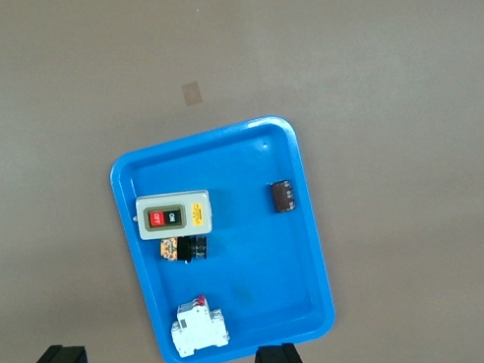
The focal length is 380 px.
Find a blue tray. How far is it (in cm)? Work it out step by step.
Pixel: (264, 271)
Edges: (197, 134), (253, 353)
Size in the image = sqrt((253 - 197)^2 + (353 - 134)^2) = 226 px
Real size ≈ 32.7 cm
Distance = focal length * real size / size in the image = 380 * 32.7 / 226 = 55.0 cm
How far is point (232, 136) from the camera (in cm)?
52.9
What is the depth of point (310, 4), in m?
0.52
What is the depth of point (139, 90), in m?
0.54
